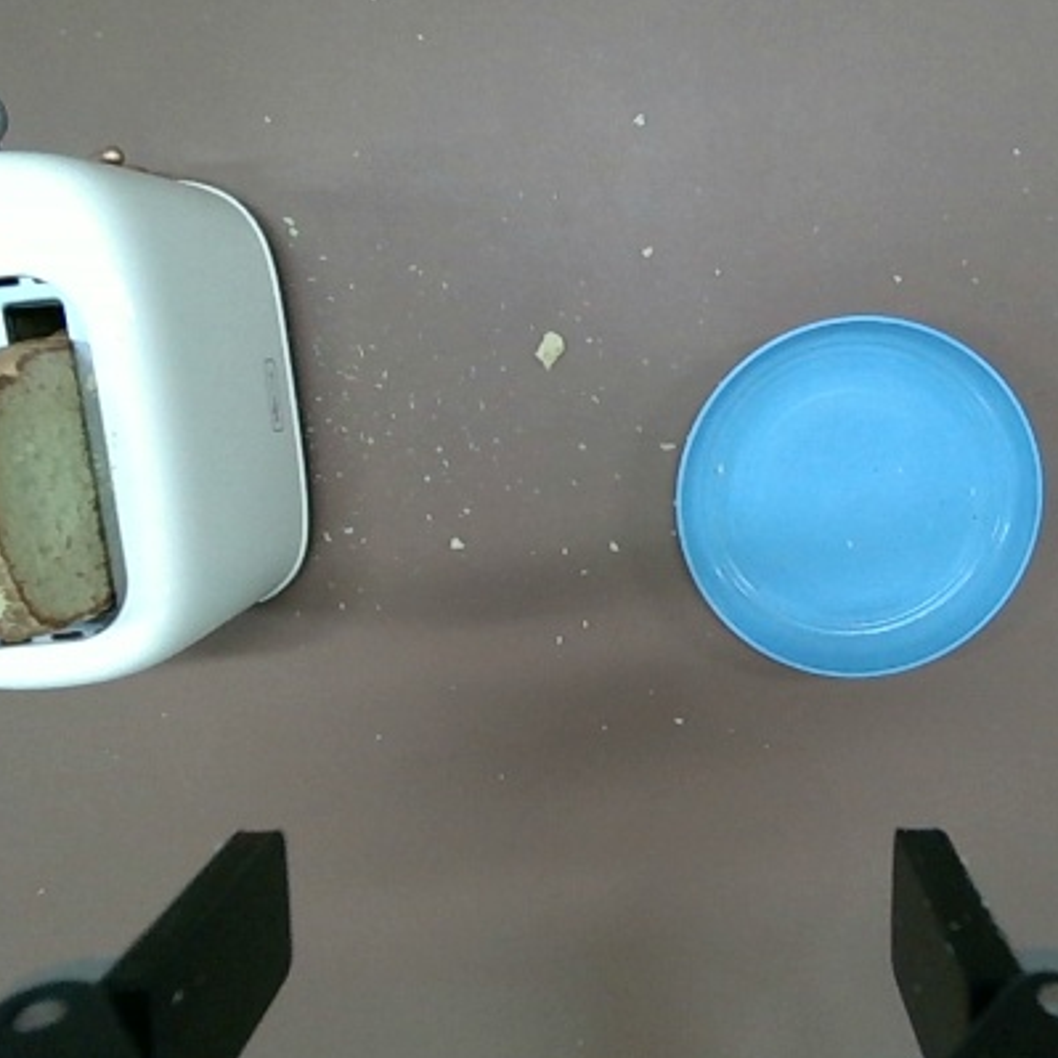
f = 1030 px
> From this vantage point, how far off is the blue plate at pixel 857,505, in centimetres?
57.6
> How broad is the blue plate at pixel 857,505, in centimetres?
19.8
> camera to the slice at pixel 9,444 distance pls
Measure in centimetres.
36.5
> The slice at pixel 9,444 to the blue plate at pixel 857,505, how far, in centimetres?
40.5
